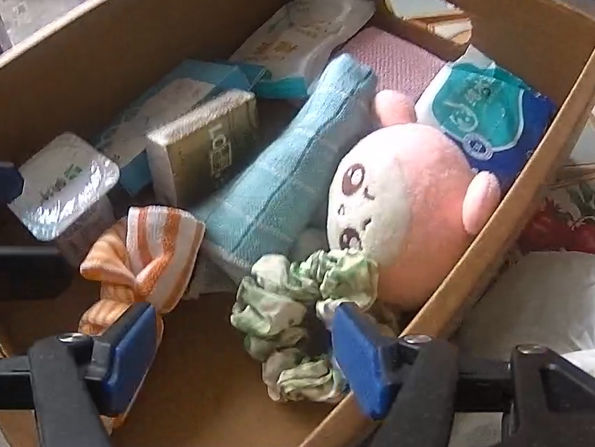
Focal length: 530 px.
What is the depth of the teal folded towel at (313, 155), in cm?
33.0
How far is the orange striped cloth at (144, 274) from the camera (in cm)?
29.8
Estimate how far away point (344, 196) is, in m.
0.279
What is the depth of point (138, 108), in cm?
40.4
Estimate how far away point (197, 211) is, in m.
0.329
